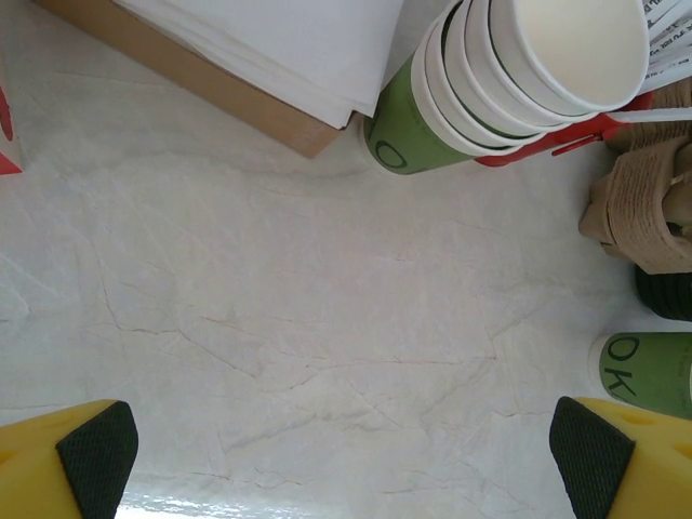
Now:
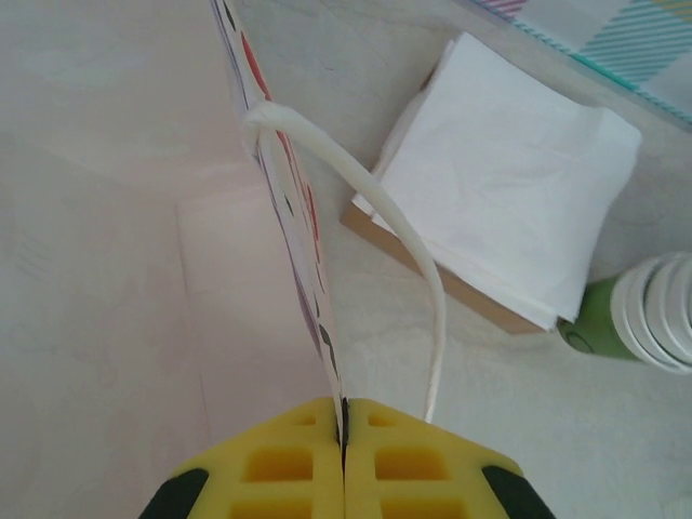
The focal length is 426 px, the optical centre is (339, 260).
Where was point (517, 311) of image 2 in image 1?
[293, 103]
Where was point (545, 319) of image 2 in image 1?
[336, 114]
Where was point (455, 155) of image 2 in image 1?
out of view
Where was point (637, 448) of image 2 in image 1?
[465, 282]
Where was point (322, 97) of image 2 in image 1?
out of view
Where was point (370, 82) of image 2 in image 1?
out of view
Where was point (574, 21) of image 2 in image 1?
out of view
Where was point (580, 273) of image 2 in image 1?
[378, 50]
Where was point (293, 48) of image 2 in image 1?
out of view
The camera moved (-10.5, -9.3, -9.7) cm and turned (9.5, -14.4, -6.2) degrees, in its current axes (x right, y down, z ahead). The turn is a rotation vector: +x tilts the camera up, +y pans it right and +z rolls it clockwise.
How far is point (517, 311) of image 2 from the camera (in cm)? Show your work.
Same point in image 1: (293, 103)
Lens distortion: small
With the camera's turn undone = (293, 103) rotated by (-9.5, 14.4, 6.2) degrees = (413, 180)
Disparity in y = 180 - 311 = -131 px
Pixels from centre = 180 - 260 = -80 px
Depth = (focal length * move down - pixels from centre * move ahead) / disparity = (426 * (-9.3) - (-80) * (-9.7)) / (-131) = (-3961.8 - 776) / (-131) = -4737.8 / (-131) = 36.2 cm
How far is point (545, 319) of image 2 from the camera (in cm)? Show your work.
Same point in image 1: (336, 114)
Lens distortion: small
With the camera's turn undone = (336, 114) rotated by (-9.5, 14.4, 6.2) degrees = (455, 192)
Disparity in y = 192 - 319 = -127 px
Pixels from centre = 192 - 260 = -68 px
Depth = (focal length * move down - pixels from centre * move ahead) / disparity = (426 * (-9.3) - (-68) * (-9.7)) / (-127) = (-3961.8 - 659.6) / (-127) = -4621.4 / (-127) = 36.4 cm
